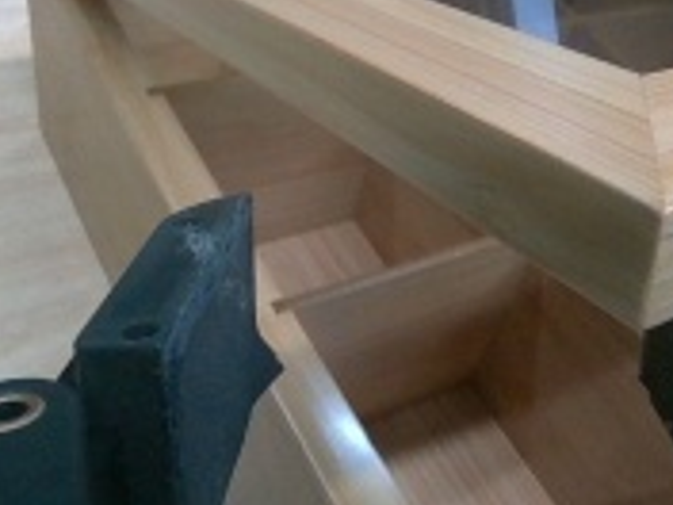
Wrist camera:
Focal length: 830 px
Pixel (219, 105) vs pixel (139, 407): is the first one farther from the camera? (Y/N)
Y
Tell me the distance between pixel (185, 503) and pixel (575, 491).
158mm
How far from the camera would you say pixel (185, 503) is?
77mm
